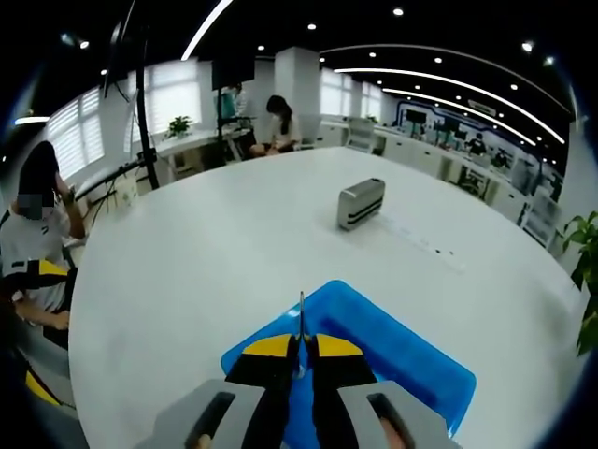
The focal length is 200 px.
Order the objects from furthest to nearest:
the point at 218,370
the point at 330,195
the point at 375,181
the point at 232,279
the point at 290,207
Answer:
the point at 330,195
the point at 290,207
the point at 375,181
the point at 232,279
the point at 218,370

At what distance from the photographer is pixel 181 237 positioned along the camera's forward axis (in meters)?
0.300

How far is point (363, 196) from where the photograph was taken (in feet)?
0.992

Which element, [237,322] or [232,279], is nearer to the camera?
[237,322]

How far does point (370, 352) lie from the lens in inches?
6.16

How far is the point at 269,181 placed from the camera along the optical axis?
0.496 m

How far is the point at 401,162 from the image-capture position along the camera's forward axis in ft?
6.871

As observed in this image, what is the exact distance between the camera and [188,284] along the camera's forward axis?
8.68 inches

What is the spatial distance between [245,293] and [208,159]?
250.5 cm

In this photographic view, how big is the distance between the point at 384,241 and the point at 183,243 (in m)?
0.330

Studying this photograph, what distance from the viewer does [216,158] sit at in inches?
84.06

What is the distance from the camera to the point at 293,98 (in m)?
3.122

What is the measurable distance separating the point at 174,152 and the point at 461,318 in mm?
2131

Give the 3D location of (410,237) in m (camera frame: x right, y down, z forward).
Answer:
(0.197, -0.005, 0.318)

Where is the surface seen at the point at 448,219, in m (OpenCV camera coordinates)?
(0.361, -0.051, 0.384)

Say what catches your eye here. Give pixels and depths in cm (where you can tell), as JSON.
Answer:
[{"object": "tweezers", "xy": [301, 323]}, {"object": "container", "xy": [392, 359], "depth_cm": 14.2}]

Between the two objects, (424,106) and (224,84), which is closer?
(224,84)

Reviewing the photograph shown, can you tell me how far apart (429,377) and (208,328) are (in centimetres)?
21.8
